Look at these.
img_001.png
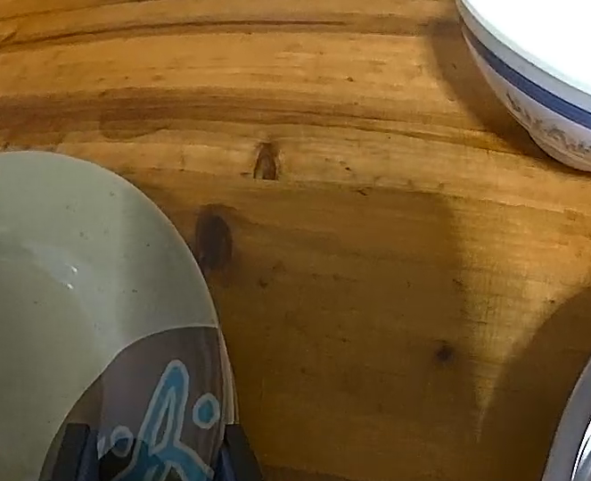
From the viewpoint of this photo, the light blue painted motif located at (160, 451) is 110 mm away.
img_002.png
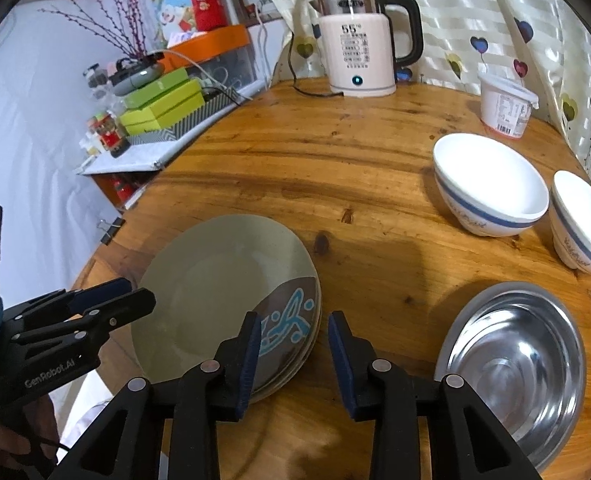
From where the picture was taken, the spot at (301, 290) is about 152 mm away.
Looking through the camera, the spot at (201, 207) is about 284 mm away.
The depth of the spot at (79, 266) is 818 mm.
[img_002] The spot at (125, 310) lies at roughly 128 mm from the camera.
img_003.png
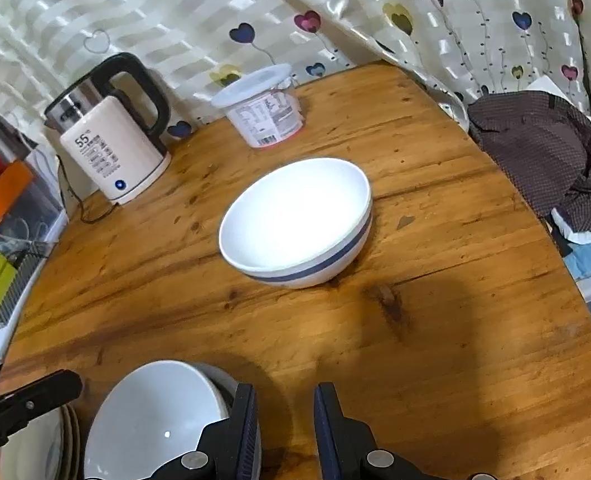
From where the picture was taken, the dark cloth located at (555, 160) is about 477 mm away.
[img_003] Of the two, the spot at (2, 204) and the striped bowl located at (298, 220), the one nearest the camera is the striped bowl located at (298, 220).
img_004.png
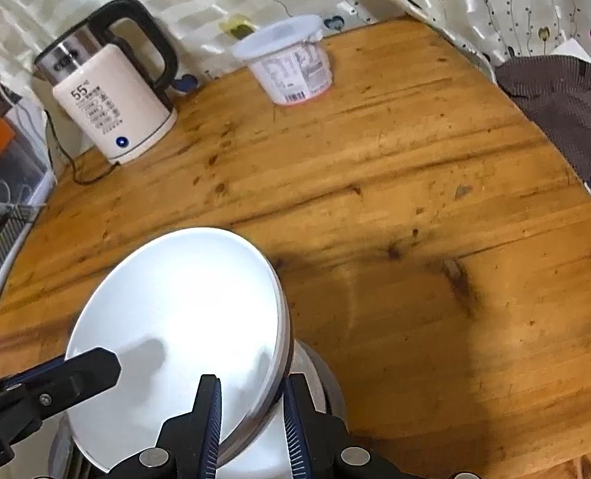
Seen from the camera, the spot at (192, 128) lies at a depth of 526 mm.
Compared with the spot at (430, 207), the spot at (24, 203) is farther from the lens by 428 mm.
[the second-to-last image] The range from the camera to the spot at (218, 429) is 84 mm.
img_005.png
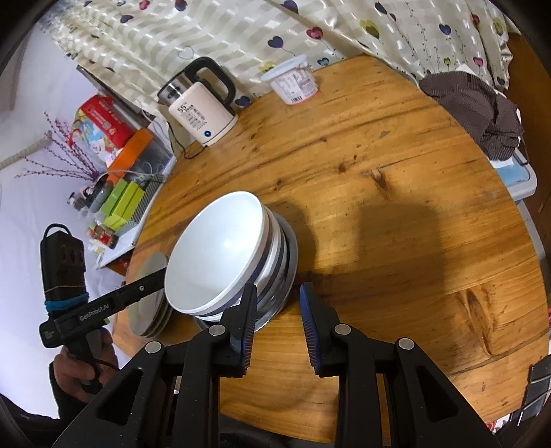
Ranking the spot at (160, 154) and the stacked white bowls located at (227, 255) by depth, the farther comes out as the spot at (160, 154).
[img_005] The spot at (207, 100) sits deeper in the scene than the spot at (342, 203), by 273 mm.
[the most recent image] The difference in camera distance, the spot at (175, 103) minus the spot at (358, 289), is 300 mm.
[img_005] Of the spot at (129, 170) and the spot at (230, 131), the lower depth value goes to the spot at (230, 131).
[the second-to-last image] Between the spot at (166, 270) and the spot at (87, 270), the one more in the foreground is the spot at (166, 270).
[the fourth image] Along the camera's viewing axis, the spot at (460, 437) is 164 mm out.
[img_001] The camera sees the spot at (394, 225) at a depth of 187 mm.
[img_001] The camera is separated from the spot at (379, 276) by 177 mm.
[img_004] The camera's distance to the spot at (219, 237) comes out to 157 mm.
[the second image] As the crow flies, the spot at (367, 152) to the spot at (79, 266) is 1235 mm.
